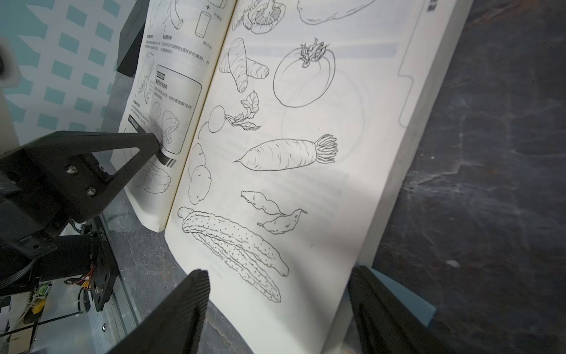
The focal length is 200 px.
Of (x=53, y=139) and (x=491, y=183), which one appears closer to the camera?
(x=491, y=183)

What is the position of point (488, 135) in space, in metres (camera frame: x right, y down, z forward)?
(0.091, -0.014, 0.086)

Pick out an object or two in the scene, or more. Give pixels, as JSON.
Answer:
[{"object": "pale blue sticky note", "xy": [410, 302]}]

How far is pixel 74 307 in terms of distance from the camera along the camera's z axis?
381 mm

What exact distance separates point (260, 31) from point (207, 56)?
0.058 meters

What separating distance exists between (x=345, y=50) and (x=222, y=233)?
14.5cm

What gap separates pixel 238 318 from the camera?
0.137 meters

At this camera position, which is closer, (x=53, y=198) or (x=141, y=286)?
(x=53, y=198)

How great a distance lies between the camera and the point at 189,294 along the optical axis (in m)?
0.078

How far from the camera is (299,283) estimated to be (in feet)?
0.376

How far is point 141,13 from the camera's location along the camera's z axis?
1.146 ft

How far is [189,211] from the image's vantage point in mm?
186

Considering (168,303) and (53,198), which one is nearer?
(168,303)

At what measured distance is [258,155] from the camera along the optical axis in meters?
0.146

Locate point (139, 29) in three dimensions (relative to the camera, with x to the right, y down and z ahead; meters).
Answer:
(-0.238, -0.228, 0.339)

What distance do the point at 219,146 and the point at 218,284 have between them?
10.4 centimetres

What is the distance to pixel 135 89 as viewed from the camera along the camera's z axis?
0.241 metres

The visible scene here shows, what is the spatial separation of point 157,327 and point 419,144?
0.128 m
